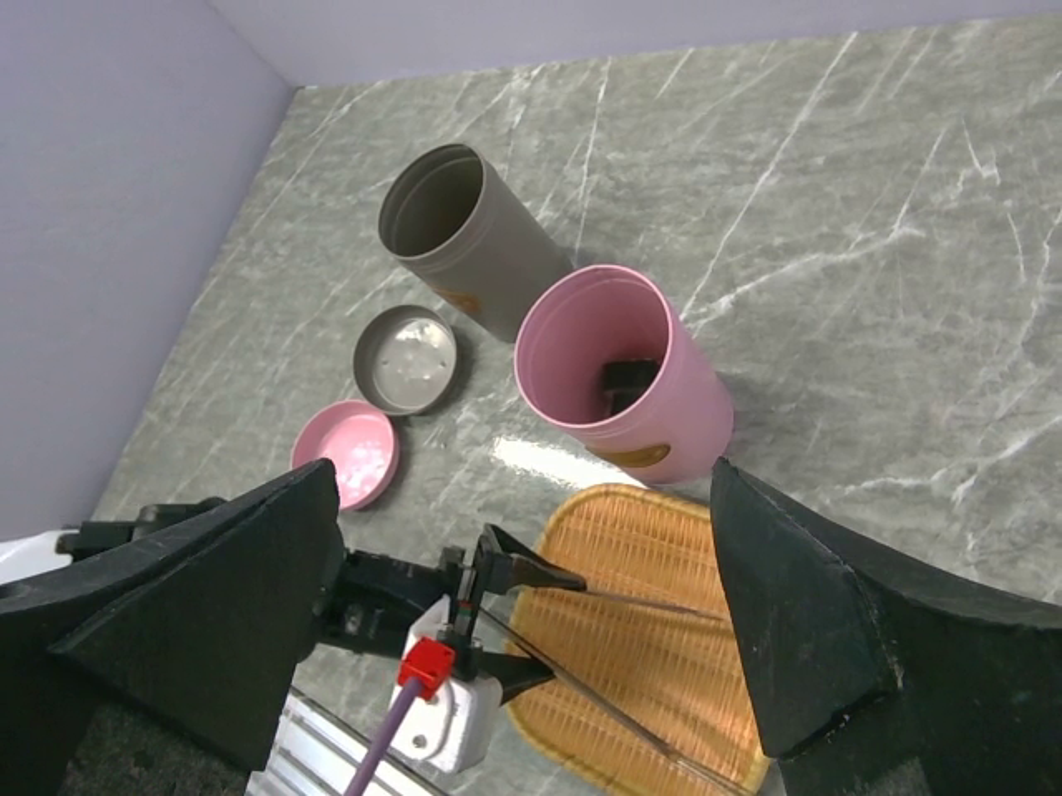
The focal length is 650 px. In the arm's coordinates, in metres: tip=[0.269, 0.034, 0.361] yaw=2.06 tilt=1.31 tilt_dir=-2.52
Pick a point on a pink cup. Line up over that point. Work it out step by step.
Pink cup: at (603, 315)
Going straight down, the gripper lands at: (781, 606)
Offset right in the image ~ -0.077 m
Offset up in the image ~ 0.189 m
Image right, in the arm's axes = (cos(yaw), sin(yaw)) = (cos(2.06), sin(2.06)) = (-0.470, 0.883)
Image up, in the arm's axes = (-sin(yaw), cos(yaw)) = (-0.883, -0.470)
Move = offset right * image right + offset up * image up = -0.077 * (-0.470, 0.883) + 0.189 * (-0.883, -0.470) = (-0.131, -0.157) m
Goal = tip + move = (0.269, 0.034) + (-0.131, -0.157) = (0.138, -0.123) m
Distance to move = sqrt((-0.131)**2 + (-0.157)**2) = 0.204 m
Lined up before the move (within 0.02 m)? 0.204 >= 0.02, so no
